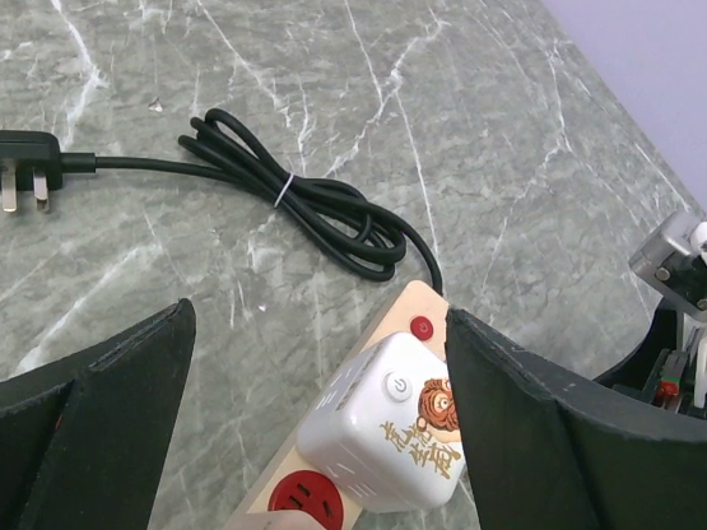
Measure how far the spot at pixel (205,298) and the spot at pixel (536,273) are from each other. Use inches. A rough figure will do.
11 inches
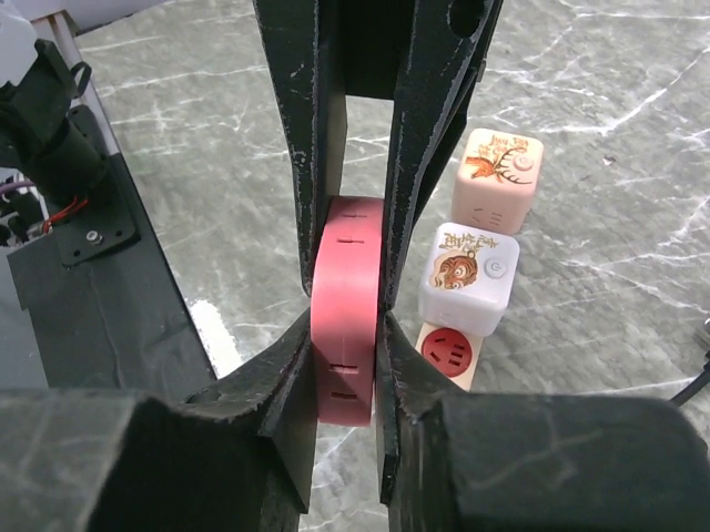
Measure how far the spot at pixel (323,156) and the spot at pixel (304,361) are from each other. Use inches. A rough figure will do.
2 inches
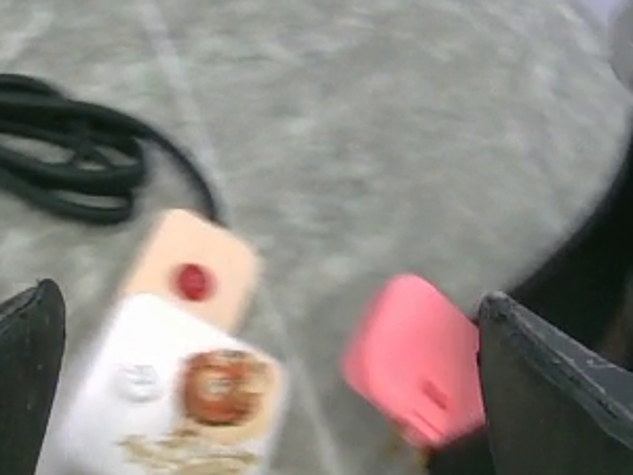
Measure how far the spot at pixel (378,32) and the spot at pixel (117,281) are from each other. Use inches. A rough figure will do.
10 inches
